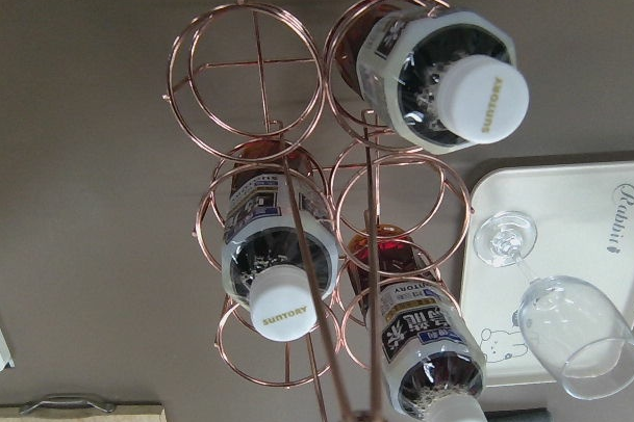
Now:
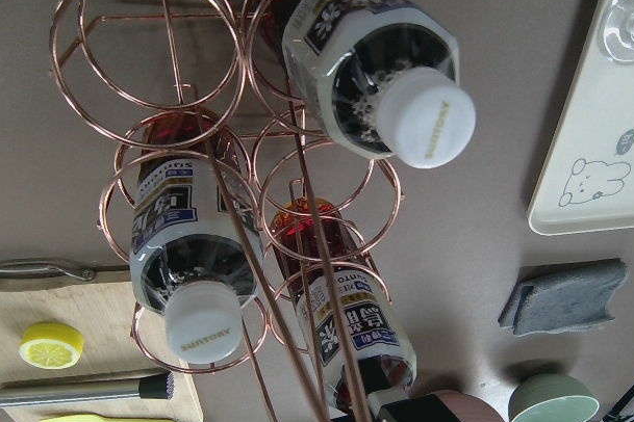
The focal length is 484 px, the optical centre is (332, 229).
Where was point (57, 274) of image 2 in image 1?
[87, 406]
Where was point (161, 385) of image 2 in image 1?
out of view
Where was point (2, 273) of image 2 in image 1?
[47, 404]
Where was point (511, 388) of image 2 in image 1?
out of view
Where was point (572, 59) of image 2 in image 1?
[460, 262]
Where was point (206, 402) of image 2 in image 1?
out of view
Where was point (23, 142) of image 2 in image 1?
[80, 312]
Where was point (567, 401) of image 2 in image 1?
out of view
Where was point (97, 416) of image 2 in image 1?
out of view
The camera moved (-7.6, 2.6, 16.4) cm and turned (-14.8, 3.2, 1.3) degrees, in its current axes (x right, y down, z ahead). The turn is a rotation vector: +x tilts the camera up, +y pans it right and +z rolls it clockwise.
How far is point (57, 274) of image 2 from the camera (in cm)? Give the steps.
Match in image 1: (87, 406)
Lens distortion: small
With the camera's turn undone = (87, 406) rotated by (14.8, -3.2, -1.3) degrees = (70, 282)
Shift in x = 70 - 57 = 13 px
Pixels from centre = 70 - 332 = -262 px
Depth = (focal length · move right - pixels from centre · move ahead) / shift = (484 · (-7.6) - (-262) · 16.4) / 13 = (-3678.4 - (-4296.8)) / 13 = 618.4 / 13 = 47.6 cm
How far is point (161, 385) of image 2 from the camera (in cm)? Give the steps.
Match in image 1: out of view, so can't triangulate
Depth by eye ≈ 57.8 cm
